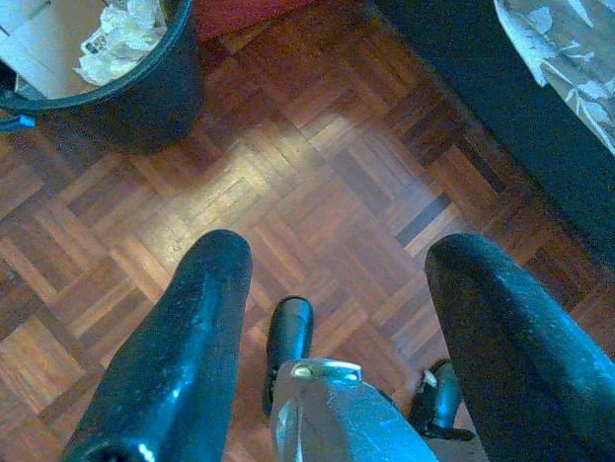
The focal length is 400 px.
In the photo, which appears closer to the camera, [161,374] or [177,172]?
[161,374]

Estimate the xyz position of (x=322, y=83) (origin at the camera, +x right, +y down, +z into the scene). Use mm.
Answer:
(26, -262, 702)

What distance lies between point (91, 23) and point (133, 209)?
27.6 centimetres

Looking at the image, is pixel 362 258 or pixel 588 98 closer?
pixel 588 98

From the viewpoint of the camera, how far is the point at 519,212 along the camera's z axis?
71.2 centimetres

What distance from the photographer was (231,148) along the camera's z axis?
677mm

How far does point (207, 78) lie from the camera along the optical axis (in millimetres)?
684

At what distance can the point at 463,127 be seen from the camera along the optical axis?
718 millimetres

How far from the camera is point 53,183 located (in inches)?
25.56

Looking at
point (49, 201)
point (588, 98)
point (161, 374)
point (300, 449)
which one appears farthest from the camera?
point (49, 201)

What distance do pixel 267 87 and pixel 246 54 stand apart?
0.224 feet

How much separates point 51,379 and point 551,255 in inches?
34.17

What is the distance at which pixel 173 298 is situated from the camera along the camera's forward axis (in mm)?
69

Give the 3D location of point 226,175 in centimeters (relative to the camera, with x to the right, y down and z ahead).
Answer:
(-13.7, -9.4, 67.3)

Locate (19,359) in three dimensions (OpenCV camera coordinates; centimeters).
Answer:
(-45.2, 20.2, 62.2)

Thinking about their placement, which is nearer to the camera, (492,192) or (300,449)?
(300,449)

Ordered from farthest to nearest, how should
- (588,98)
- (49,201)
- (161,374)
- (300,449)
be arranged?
(49,201)
(588,98)
(300,449)
(161,374)

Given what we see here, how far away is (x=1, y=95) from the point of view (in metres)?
0.473

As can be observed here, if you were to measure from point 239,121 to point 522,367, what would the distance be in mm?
672

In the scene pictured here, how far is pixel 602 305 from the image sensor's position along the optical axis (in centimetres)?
70.7

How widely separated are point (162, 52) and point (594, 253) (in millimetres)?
770

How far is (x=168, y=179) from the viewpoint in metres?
0.665

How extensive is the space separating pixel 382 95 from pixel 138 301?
55.0 centimetres
